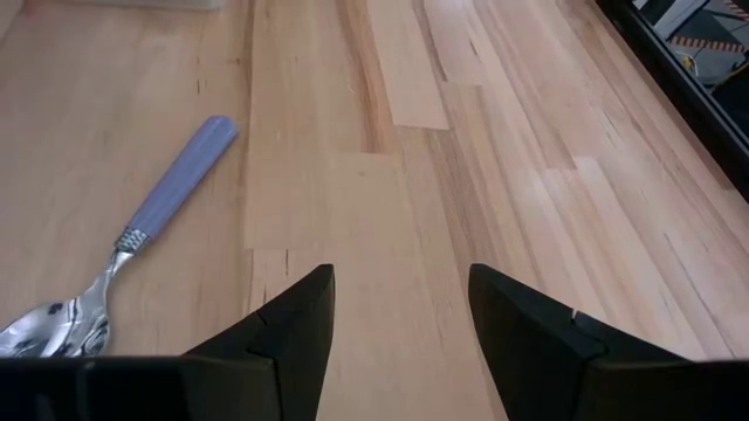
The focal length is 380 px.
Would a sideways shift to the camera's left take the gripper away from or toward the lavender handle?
toward
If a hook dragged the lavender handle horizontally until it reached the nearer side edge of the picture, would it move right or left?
left
